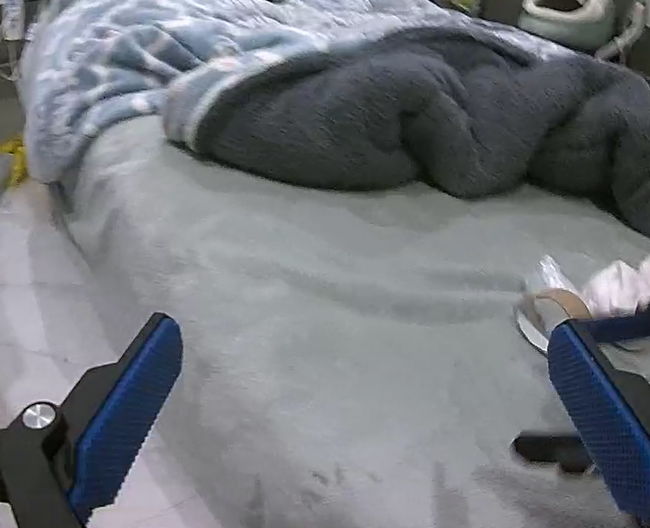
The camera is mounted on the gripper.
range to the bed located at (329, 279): 14.0 inches
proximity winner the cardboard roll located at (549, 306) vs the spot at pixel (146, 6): The cardboard roll located at (549, 306)
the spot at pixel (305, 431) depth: 11.1 inches
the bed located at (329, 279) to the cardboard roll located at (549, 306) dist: 6.4 inches
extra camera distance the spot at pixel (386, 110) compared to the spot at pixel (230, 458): 3.2 inches
